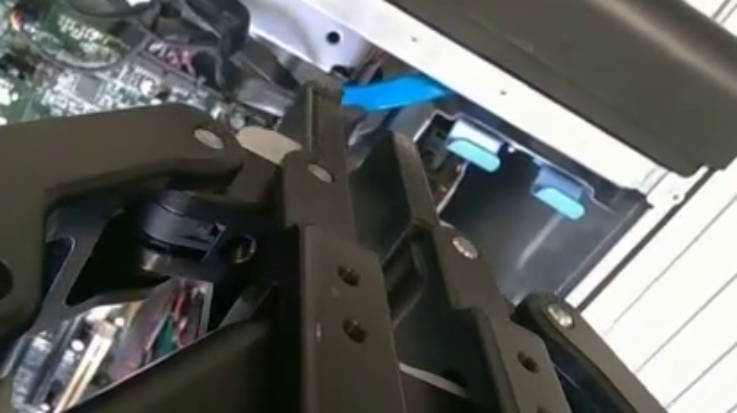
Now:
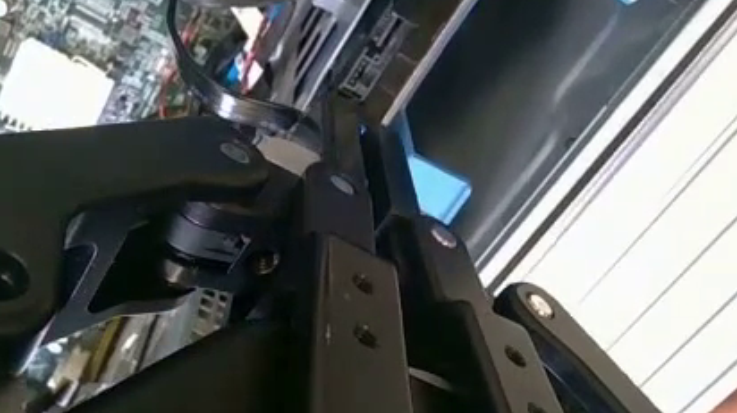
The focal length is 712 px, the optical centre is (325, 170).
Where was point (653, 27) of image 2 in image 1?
[598, 222]
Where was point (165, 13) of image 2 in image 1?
hidden
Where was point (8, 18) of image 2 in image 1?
hidden
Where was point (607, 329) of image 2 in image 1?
hidden
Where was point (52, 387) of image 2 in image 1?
out of view
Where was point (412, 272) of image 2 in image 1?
on the gripper
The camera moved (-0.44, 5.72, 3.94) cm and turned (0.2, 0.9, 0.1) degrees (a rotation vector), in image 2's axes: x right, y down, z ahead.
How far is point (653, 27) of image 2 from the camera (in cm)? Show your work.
Match in image 1: (598, 222)
Lens distortion: small
Without the rotation = (598, 222) rotated by (-0.2, -0.9, -0.1) degrees = (585, 224)
Parallax in y = 224 - 27 = 197 px
Pixels from centre = 224 - 170 = 54 px
Depth = (focal length · move down - pixels from centre · move ahead) / parallax = (712 · 5.72 - 54 · 3.94) / 197 = (4072.64 - 212.76) / 197 = 3859.88 / 197 = 19.6 cm
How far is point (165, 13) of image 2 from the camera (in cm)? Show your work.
Match in image 1: hidden, so can't triangulate
Depth by eye ≈ 32.0 cm
